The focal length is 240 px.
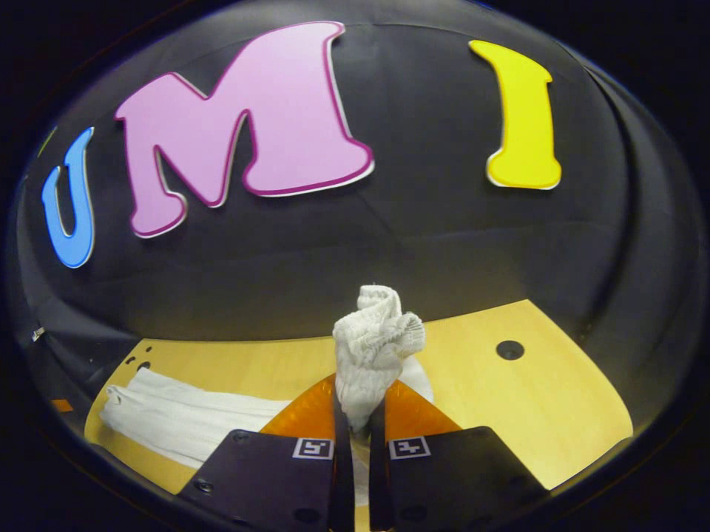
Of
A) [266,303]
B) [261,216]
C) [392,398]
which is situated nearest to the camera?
[392,398]

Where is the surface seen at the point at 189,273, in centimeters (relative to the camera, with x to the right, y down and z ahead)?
(-32.1, 1.5, 37.9)

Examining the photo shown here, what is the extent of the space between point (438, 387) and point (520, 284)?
1.213ft

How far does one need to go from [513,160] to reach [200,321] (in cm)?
73.8

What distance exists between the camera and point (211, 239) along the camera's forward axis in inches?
13.82

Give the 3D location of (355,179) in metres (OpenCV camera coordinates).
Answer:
(0.000, -0.142, 0.323)

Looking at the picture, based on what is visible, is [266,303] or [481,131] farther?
[266,303]

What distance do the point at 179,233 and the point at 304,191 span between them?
0.794 ft

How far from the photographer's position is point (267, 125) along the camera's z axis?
259 mm

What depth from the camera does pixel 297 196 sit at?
0.33m

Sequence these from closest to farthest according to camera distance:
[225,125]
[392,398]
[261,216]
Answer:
[392,398] < [225,125] < [261,216]

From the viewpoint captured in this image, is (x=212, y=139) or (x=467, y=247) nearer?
(x=212, y=139)

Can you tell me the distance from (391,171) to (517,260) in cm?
36.6

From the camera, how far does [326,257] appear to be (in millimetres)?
406

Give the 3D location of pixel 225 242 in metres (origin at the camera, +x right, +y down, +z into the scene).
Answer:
(-0.220, -0.046, 0.360)

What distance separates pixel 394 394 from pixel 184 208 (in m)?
0.41

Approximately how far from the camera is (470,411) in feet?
0.81

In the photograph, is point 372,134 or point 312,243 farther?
point 312,243

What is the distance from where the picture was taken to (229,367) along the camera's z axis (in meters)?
0.39

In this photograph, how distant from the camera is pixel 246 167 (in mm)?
290

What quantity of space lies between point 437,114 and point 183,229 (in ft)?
1.53

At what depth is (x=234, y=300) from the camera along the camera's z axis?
42.8cm

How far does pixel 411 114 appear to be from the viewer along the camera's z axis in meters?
0.28
